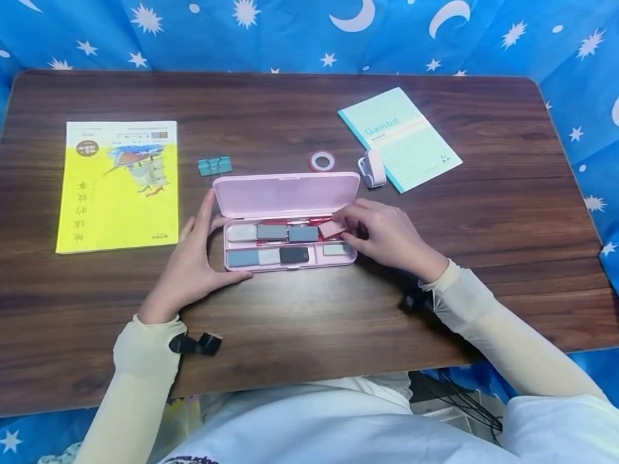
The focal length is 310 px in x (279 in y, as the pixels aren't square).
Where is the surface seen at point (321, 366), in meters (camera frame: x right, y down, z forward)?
(0.017, 0.211, 0.438)

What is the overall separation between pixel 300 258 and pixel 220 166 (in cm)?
21.0

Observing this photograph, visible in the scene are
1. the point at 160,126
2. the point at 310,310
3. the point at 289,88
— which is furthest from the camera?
the point at 289,88

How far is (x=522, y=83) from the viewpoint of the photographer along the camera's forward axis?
2.134ft

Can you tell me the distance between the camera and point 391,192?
53.8 centimetres

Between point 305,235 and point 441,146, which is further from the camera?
point 441,146

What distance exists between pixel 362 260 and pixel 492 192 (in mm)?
287

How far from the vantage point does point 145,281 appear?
0.464 m

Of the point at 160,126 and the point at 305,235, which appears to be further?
the point at 160,126

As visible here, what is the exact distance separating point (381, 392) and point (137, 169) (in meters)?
0.596

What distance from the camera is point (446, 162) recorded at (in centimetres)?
55.9

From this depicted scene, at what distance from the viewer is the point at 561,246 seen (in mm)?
532

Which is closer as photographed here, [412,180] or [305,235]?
[305,235]

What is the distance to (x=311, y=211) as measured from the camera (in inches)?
19.50

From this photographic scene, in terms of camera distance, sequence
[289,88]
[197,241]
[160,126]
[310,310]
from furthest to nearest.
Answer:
1. [289,88]
2. [160,126]
3. [310,310]
4. [197,241]

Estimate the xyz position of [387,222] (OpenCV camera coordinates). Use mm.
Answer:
(104, -14, 410)

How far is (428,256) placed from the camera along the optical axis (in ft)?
1.320

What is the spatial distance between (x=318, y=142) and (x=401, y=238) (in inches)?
10.31

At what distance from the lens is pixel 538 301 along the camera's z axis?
0.497 meters

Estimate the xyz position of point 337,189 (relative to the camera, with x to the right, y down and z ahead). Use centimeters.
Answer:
(4.3, -7.3, 47.7)

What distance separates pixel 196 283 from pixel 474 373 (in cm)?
89.0

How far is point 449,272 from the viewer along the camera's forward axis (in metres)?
0.392

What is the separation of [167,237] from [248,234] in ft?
0.396
